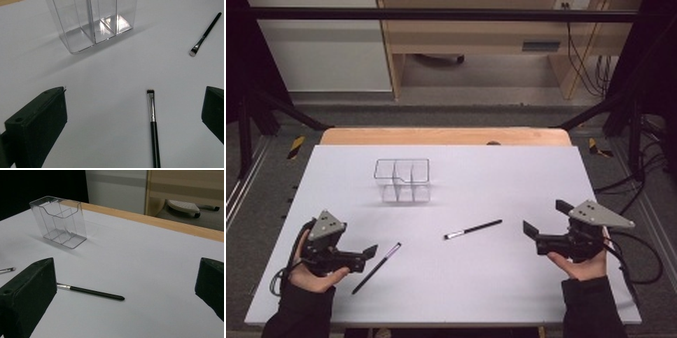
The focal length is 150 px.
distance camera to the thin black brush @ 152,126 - 7 inches
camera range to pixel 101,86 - 8 inches
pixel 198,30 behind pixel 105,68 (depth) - 2 inches
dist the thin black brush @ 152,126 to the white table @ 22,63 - 8 inches
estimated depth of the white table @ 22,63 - 9 inches
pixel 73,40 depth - 9 inches
